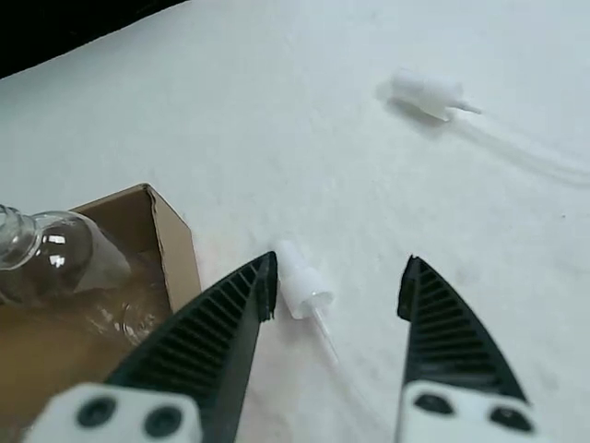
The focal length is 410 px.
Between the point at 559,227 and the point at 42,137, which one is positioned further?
the point at 42,137

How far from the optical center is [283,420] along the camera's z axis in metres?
0.201

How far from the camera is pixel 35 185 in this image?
32.4cm

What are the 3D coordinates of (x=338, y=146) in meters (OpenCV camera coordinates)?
(0.025, -0.052, 0.284)

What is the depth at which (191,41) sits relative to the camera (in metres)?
0.384

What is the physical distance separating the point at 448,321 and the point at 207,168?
0.232 metres

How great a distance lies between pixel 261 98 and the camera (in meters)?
0.325

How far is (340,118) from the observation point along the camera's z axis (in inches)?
11.72

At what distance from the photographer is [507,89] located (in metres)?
0.283

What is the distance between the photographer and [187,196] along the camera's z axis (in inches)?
11.28

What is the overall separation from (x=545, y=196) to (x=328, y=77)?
0.175 metres

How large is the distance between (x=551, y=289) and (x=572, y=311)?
0.044 ft

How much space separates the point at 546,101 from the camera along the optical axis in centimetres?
27.1

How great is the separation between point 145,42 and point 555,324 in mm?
400

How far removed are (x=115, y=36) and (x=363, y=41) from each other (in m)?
0.249

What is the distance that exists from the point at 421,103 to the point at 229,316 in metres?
0.232

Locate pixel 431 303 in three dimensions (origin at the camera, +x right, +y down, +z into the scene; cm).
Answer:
(3.3, 2.1, 10.5)

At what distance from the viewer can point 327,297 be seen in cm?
21.9

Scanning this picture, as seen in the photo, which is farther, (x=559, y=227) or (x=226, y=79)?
(x=226, y=79)

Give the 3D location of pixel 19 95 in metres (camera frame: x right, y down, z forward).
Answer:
(-0.267, -0.120, 0.394)

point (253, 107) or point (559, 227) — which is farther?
point (253, 107)

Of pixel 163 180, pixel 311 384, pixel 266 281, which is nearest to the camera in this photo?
pixel 266 281

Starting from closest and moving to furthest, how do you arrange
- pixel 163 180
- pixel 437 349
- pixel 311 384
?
pixel 437 349 < pixel 311 384 < pixel 163 180
